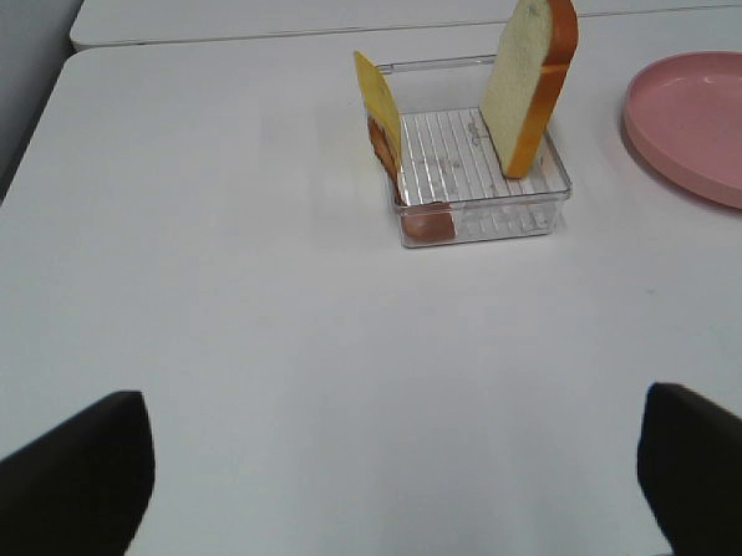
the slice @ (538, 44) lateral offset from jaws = right by 11.3 centimetres
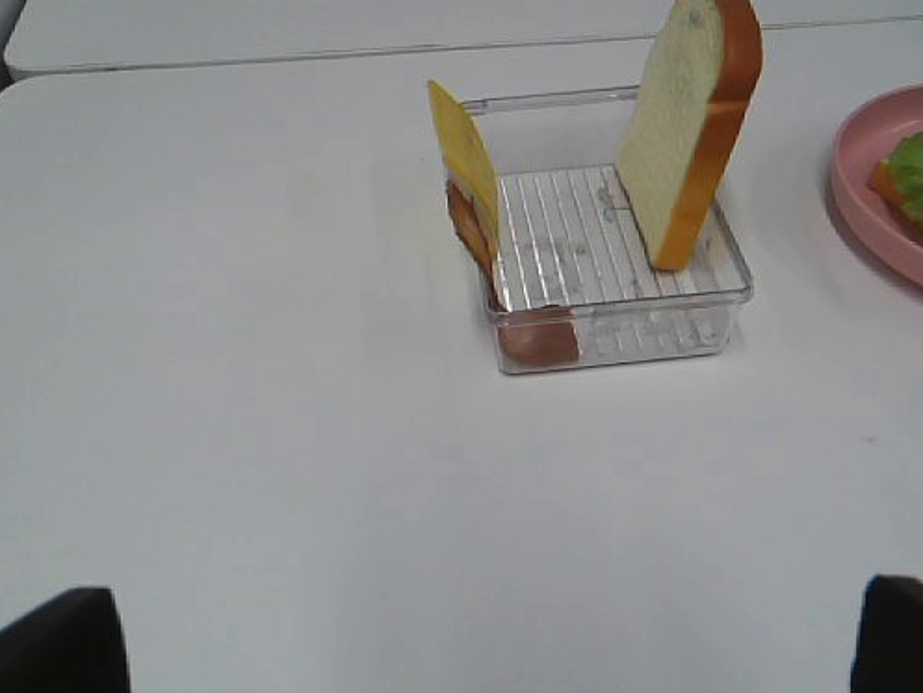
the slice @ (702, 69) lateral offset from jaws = right by 11.3 centimetres
